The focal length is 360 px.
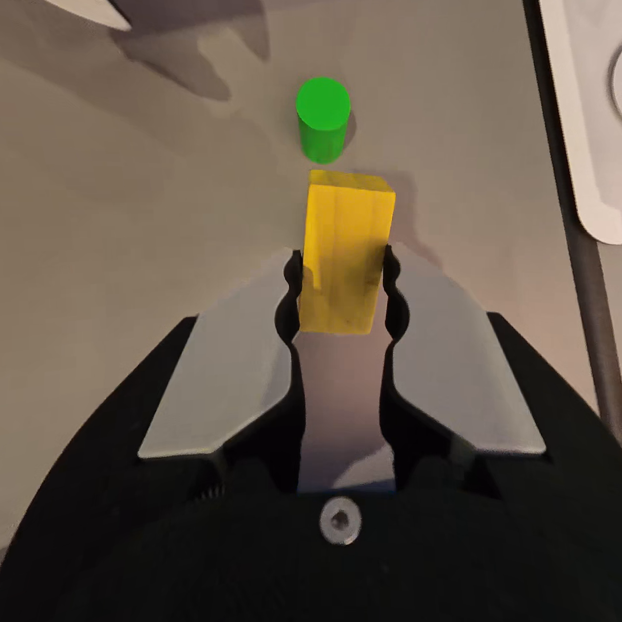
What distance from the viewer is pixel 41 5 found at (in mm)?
247

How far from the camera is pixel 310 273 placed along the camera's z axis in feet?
0.44

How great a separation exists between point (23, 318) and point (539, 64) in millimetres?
418

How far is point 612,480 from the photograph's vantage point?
0.06m

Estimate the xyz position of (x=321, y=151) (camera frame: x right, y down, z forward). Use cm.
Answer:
(0.8, -10.7, 22.6)

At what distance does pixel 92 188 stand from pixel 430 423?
0.915 feet

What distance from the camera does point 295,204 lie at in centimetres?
25.4

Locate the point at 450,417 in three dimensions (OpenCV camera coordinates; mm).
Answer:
(27, 20, 69)

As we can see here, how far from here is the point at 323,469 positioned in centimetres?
27.1

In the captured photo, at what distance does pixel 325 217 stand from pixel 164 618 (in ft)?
0.34

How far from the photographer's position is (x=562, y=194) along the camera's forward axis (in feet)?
0.81

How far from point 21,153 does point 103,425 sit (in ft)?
0.90

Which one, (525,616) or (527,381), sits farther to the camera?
(527,381)

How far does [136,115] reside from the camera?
0.25m

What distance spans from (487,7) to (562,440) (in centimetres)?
31.9

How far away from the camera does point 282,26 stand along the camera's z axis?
0.24m

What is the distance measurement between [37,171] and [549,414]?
0.32m

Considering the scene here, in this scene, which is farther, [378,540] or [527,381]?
[527,381]

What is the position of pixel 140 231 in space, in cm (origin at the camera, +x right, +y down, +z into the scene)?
(-11.7, -5.8, 26.0)

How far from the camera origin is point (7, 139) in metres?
0.26
